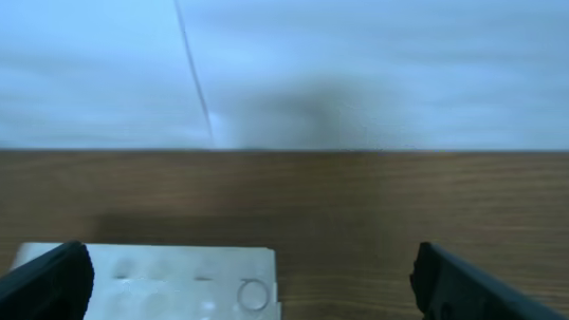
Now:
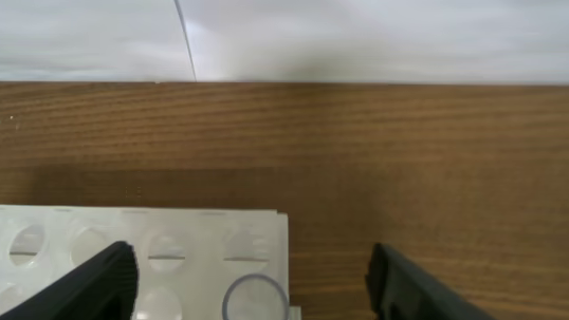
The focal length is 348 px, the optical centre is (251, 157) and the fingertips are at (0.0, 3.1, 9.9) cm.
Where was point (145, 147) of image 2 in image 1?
[179, 200]
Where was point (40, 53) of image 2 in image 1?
[102, 131]
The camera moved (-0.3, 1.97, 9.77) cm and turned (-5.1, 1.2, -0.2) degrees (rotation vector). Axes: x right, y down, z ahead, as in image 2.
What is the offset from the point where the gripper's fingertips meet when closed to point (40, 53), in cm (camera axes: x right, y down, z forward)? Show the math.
Same point in image 1: (102, 131)
Lens distortion: small
Without the rotation = (102, 131) rotated by (5.1, -1.2, 0.2) degrees = (92, 99)
Disparity in x = 92 - 40 = 52 px
Pixels from centre = 92 - 251 = -159 px
Depth = (focal length * move right - pixels from centre * move ahead) / disparity = (348 * (-0.3) - (-159) * 9.77) / 52 = (-104.4 - (-1553.43)) / 52 = 1449.03 / 52 = 27.9 cm
Right of the camera ~ -17.1 cm
Down from the camera ~ -8.5 cm
Offset = (right, down, depth) - fingertips = (-17.1, -8.5, 27.9) - (0.0, 3.1, 9.9) = (-17.1, -11.6, 18.0) cm
Is that point where the fingertips would close? no
